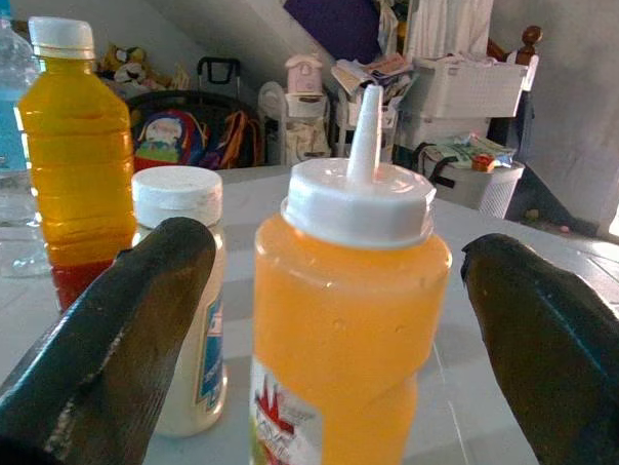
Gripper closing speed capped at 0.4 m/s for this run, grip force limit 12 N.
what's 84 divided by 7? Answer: 12
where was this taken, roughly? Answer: A cluttered room in a home
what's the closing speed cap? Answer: The closing speed is capped at 0.4 m/s.
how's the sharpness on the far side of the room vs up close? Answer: The whole image is a bit soft and grainy, and the far side of the room shows less detail than the close-up items.
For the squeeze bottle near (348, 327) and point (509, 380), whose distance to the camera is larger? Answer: The squeeze bottle near (348, 327) lies farther out.
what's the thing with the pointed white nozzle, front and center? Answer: It's a squeeze bottle with orange contents and a white cap.
